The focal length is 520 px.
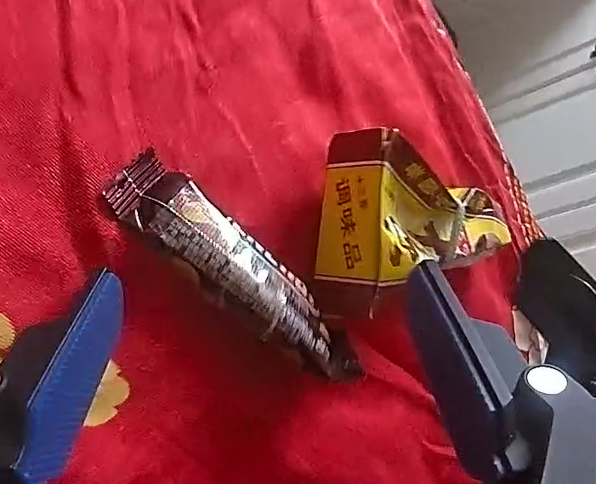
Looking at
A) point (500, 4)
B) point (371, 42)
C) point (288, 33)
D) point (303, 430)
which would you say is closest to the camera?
point (303, 430)

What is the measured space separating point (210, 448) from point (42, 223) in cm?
7.1

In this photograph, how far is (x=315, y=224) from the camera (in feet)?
0.568

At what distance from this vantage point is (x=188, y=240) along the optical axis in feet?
0.416

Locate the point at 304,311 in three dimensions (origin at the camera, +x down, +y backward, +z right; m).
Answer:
(0.020, -0.149, 0.002)

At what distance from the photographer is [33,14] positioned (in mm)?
111

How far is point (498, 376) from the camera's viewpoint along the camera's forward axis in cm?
8.5

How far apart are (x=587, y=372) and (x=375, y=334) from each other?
77 millimetres

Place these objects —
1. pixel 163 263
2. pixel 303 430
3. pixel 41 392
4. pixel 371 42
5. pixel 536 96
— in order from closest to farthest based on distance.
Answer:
pixel 41 392
pixel 163 263
pixel 303 430
pixel 371 42
pixel 536 96

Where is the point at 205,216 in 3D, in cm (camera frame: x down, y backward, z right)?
(-0.6, -13.0, -2.3)

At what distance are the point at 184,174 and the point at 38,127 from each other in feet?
0.133

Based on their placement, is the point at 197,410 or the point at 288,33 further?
the point at 288,33

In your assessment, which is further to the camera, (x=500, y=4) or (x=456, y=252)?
(x=500, y=4)

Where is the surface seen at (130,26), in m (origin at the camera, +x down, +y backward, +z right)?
(-0.059, -0.132, -0.047)

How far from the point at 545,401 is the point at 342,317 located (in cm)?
8.6

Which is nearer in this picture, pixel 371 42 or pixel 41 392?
pixel 41 392

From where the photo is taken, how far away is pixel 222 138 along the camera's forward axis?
151mm

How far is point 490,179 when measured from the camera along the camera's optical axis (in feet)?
0.936

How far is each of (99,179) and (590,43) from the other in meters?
1.206

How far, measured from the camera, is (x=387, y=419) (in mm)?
180

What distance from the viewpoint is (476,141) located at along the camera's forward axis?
0.279 metres

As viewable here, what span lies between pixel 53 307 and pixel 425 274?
0.267 ft

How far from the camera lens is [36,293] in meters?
0.105
